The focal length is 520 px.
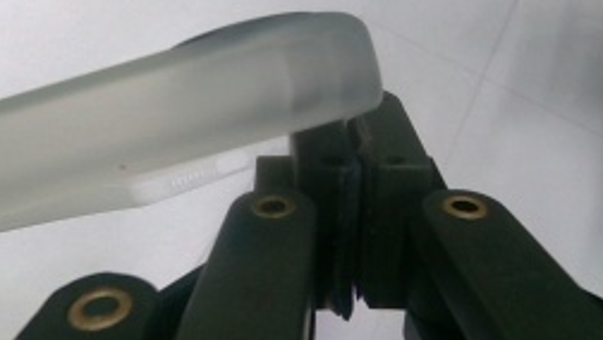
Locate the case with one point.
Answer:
[96,144]

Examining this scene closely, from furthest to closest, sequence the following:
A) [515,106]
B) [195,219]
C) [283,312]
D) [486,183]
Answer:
1. [515,106]
2. [486,183]
3. [195,219]
4. [283,312]

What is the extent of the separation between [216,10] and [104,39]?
0.241ft

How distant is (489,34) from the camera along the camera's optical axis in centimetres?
37.0

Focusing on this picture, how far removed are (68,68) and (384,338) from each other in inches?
9.11

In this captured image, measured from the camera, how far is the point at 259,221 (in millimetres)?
80

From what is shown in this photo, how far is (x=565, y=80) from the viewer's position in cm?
36.0

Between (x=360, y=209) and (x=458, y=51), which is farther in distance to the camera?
(x=458, y=51)

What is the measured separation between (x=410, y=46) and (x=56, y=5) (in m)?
0.229

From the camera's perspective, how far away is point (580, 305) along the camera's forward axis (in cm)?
6.1

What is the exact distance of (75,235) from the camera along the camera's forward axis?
0.254m

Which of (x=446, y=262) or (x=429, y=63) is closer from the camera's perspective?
(x=446, y=262)

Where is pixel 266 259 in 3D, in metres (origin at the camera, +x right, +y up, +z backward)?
(-0.005, -0.012, -0.071)

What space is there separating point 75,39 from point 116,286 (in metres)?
0.286

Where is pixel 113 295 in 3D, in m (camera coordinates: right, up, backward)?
(-0.024, -0.016, -0.065)

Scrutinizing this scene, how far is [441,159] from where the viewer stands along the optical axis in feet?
1.017

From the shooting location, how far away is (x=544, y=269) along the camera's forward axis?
0.221 ft

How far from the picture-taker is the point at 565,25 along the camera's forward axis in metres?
0.388
